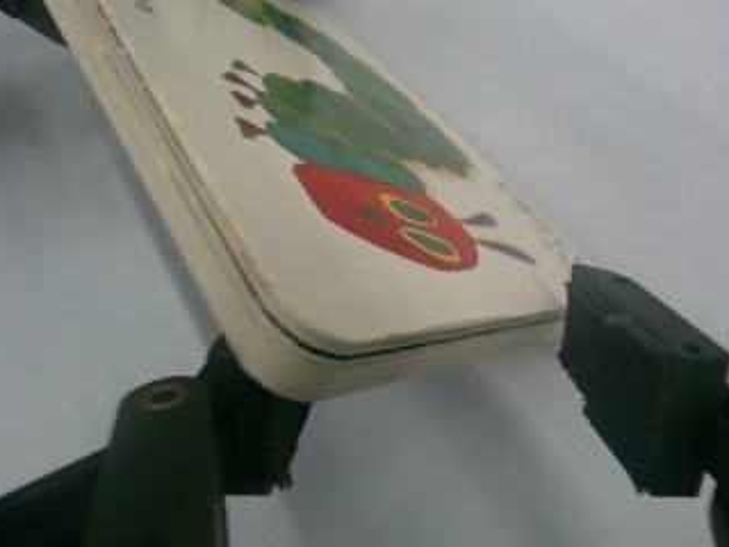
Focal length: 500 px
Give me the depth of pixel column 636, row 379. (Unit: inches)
2.9
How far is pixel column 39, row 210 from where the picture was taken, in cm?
23.3
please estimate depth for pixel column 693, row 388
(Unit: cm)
6.7
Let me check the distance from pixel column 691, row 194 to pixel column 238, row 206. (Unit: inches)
6.3
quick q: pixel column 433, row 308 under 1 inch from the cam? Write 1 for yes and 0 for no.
0
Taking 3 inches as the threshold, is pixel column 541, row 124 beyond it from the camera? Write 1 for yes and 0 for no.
1
